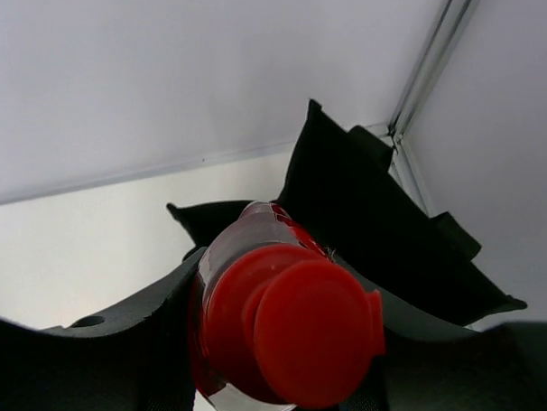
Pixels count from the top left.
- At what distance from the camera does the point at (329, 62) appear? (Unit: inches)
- about 20.4 in
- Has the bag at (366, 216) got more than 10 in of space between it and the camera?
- yes
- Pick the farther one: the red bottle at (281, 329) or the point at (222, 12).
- the point at (222, 12)
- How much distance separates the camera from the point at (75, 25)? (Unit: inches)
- about 15.2 in
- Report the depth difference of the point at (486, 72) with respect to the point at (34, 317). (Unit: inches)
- about -4.9 in
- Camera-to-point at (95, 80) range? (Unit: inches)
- about 18.0 in
